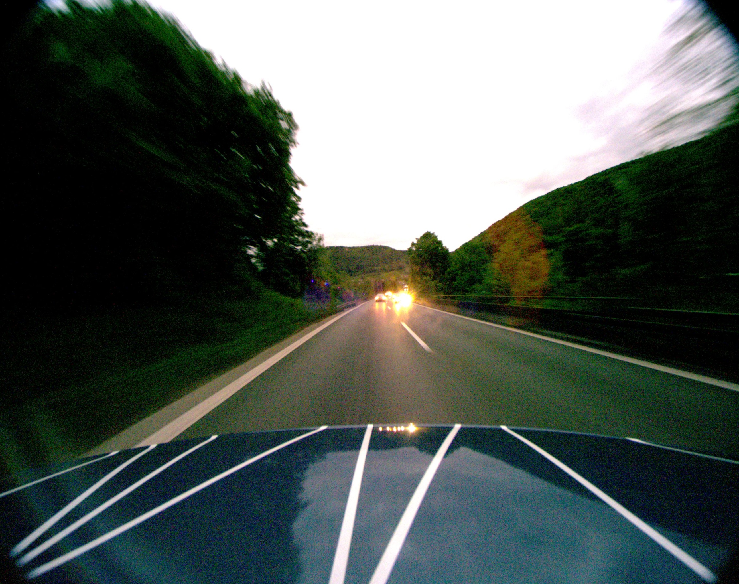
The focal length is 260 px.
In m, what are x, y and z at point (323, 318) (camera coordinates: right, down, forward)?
(-2.97, 1.50, 16.38)

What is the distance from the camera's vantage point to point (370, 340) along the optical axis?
8.83 m

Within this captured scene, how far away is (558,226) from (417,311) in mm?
37759

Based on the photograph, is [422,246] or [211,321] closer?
[211,321]

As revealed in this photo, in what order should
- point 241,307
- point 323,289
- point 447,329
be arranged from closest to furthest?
point 447,329 < point 241,307 < point 323,289

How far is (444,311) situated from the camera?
20497 mm

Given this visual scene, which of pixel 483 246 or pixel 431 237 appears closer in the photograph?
pixel 483 246

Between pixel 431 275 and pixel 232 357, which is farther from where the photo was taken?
pixel 431 275

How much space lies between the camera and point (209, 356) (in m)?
6.53

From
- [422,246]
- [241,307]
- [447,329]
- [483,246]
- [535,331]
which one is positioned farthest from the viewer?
[422,246]

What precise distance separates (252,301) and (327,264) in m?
22.8

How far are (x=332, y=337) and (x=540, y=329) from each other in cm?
724

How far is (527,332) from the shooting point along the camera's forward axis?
9.26 meters

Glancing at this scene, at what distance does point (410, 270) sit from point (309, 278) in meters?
34.1

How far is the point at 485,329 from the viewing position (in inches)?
412

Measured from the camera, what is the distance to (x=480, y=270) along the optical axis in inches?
1835

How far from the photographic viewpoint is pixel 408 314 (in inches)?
741

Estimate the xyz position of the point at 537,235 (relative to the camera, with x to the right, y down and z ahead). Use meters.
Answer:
(28.90, -10.28, 44.94)

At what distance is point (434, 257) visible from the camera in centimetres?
6468

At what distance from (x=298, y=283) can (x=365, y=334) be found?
2217cm

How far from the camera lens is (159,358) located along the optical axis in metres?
6.71

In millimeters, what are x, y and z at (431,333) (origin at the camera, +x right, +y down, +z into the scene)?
(2294, 1455, 9821)

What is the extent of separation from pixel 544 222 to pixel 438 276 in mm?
24380
